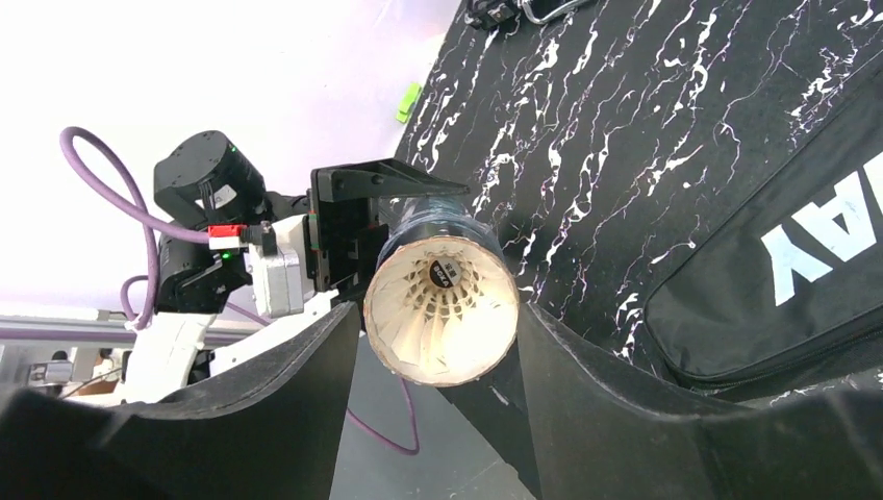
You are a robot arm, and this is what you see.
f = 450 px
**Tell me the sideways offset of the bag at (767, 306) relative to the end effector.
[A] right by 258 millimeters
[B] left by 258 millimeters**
A

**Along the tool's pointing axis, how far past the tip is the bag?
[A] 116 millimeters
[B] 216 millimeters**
A

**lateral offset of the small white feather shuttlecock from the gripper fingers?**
Right by 2 millimeters

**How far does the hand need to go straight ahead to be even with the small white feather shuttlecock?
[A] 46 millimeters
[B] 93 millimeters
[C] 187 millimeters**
A

